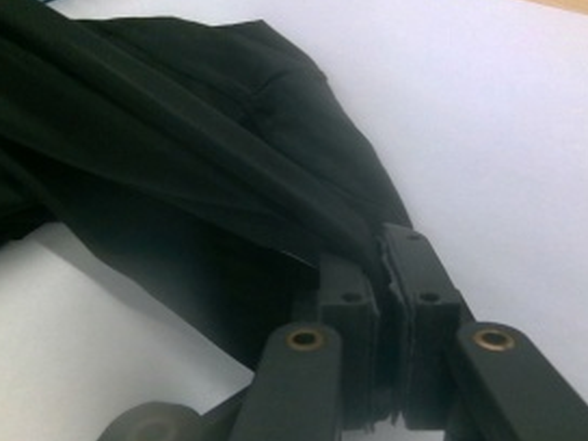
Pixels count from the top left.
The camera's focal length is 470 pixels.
What's the depth to the point at (x=372, y=254)? (Unit: centimeters) Answer in JSON. -> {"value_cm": 9.9}
Which is nearest the camera out of the point at (x=424, y=206) and the point at (x=362, y=312)? Answer in JSON. -> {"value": "point at (x=362, y=312)"}
Estimate the distance from the camera to the point at (x=117, y=210). (Unit: centimeters) Answer in JSON. -> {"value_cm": 17.9}
Which is closest to the camera between the point at (x=124, y=318) and the point at (x=424, y=55)? Answer in JSON. -> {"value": "point at (x=124, y=318)"}
The point at (x=424, y=375) is how far from the camera? (Unit: centimeters) Answer in JSON. -> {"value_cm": 7.6}
how far away is the point at (x=424, y=206) from the point at (x=424, y=55)
(Unit: centimeters) Answer in JSON. -> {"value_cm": 12.8}
